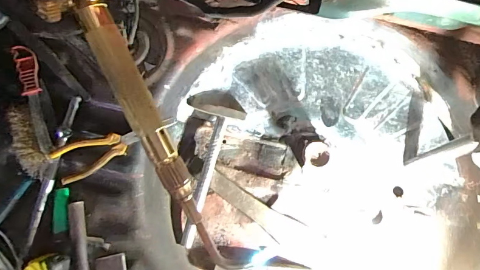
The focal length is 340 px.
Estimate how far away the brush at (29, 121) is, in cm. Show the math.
Edge pixels: (14, 46), (37, 179)
Physical span parallel to the image plane ~ 22.4 cm
Span in pixels = sqrt((37 - 14)**2 + (179 - 46)**2) = 135 px
Distance from the camera = focal length * physical span / span in pixels = 340 * 22.4 / 135 = 56.4 cm
